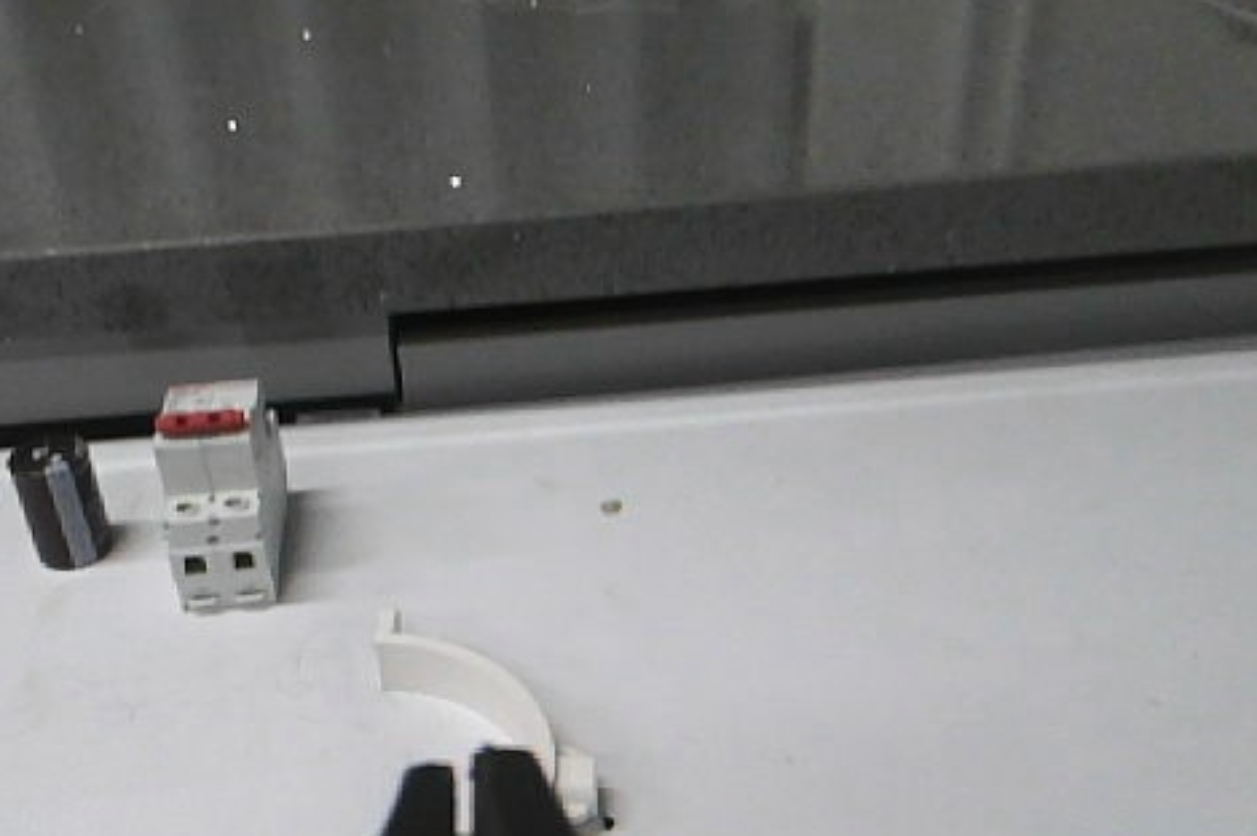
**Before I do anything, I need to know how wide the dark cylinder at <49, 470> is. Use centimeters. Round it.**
3 centimeters

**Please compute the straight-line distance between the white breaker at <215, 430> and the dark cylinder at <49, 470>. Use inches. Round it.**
3 inches

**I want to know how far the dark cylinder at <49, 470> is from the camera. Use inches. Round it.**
19 inches

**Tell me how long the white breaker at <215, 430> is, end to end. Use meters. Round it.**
0.08 meters

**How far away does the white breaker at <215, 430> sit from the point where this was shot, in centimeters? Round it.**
46 centimeters

